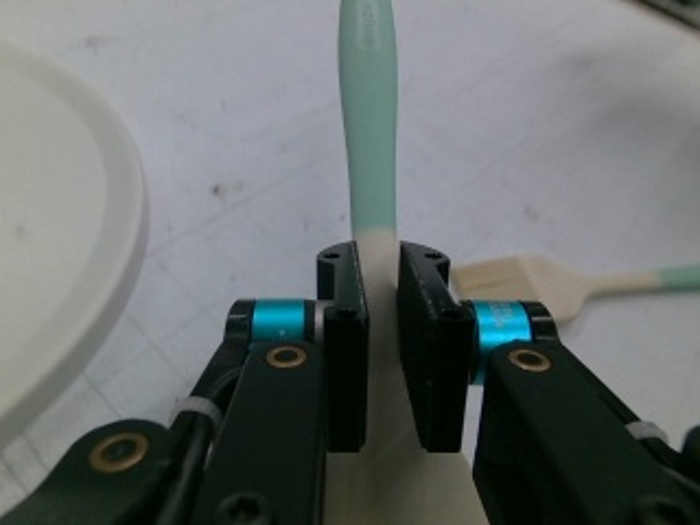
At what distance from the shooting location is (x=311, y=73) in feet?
0.861

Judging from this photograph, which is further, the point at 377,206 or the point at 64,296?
the point at 64,296

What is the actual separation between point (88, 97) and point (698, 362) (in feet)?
0.899

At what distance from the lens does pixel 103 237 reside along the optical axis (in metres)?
0.152

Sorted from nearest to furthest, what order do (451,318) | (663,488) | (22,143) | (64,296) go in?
(663,488)
(451,318)
(64,296)
(22,143)

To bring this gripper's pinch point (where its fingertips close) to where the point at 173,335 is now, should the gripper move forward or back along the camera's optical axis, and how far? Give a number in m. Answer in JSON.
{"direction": "forward", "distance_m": 0.035}

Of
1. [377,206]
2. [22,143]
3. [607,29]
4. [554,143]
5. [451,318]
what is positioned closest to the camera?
[451,318]

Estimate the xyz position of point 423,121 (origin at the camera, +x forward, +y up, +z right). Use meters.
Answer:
(0.259, 0.077, 0.039)

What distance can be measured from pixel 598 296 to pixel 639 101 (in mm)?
212

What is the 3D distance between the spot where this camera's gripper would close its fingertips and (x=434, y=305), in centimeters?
3.8

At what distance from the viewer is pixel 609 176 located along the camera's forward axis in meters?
0.271

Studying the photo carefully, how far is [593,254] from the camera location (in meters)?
0.225

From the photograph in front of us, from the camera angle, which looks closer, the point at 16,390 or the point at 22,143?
the point at 16,390

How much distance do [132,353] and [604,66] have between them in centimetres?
39.0

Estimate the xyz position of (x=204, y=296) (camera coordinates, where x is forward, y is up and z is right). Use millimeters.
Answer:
(160, -12, -50)

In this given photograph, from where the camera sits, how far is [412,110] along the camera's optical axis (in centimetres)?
26.3

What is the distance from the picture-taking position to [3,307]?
0.425ft

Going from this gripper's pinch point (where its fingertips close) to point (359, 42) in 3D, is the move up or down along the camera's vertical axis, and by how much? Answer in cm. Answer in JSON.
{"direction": "up", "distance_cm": 6.7}

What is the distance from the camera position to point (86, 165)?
0.169 metres

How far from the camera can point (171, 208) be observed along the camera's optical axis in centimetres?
17.9

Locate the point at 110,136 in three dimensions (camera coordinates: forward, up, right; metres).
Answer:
(0.181, 0.049, -0.093)

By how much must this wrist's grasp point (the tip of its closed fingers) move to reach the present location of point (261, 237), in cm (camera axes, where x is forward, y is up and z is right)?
(6.8, 1.7, -4.0)

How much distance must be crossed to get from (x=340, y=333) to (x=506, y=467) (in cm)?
2.9

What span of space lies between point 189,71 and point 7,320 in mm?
157

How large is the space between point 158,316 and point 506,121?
0.224m

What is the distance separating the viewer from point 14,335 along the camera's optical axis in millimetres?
126

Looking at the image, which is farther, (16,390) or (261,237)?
(261,237)
